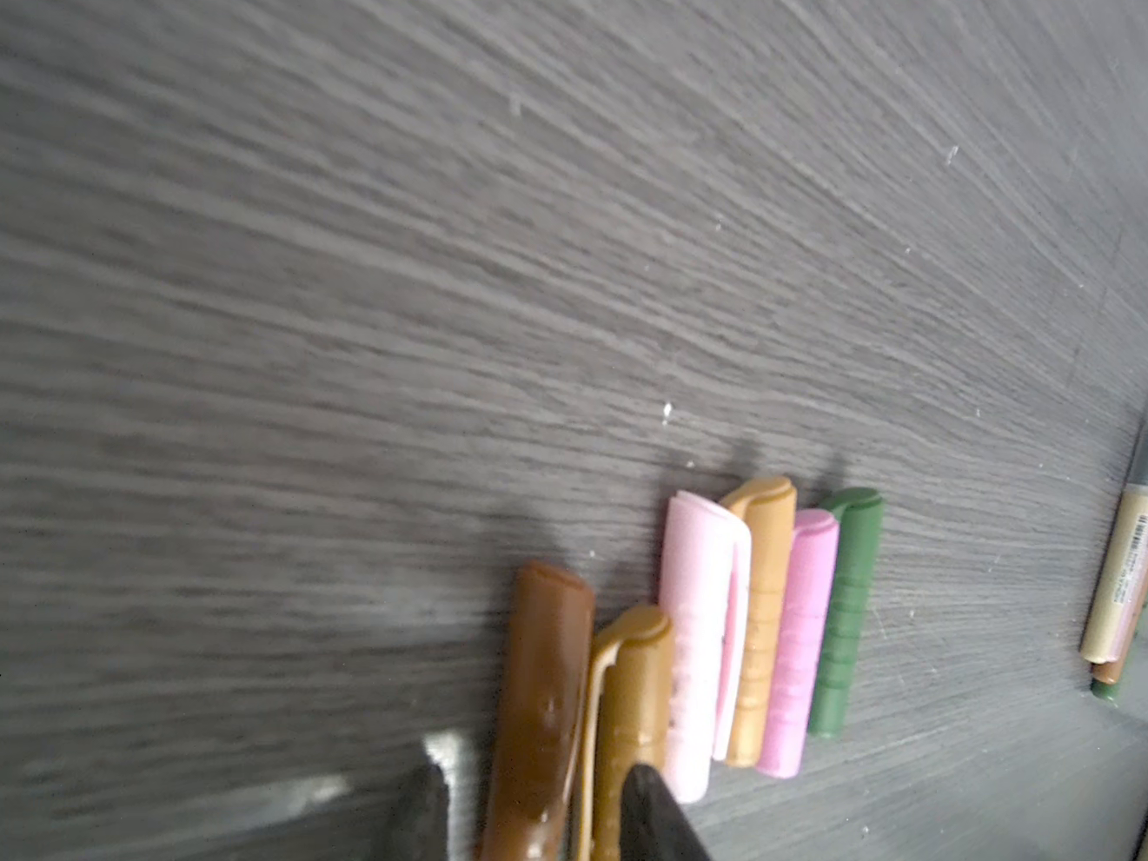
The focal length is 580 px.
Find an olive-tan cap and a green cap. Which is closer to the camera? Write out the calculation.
Olive-tan cap: at (627, 723), depth ≈ 10.6 cm
Green cap: at (845, 606), depth ≈ 13.9 cm
Depths: 10.6 < 13.9
Answer: olive-tan cap
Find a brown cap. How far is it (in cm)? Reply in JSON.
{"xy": [538, 740], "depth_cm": 9.7}
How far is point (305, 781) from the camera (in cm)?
8.6
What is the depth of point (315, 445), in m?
0.079
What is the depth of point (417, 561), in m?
0.090
